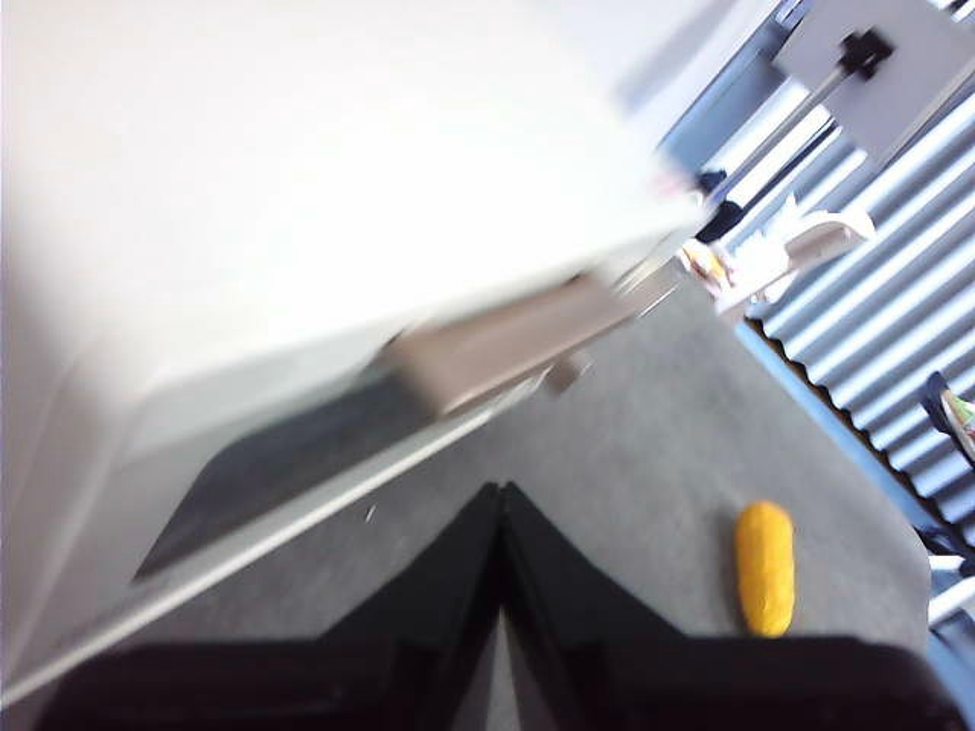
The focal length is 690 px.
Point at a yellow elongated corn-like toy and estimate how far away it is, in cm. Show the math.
Pixel: (764, 532)
Endpoints: (737, 569), (792, 567)
Span in the image = sqrt((792 - 737)**2 + (569 - 567)**2) = 55 px
Physical span ~ 4.2 cm
Depth = focal length * physical span / span in the image = 690 * 4.2 / 55 = 52.7 cm
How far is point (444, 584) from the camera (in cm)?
9.1
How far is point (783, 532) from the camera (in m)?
0.57
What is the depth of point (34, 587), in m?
0.18
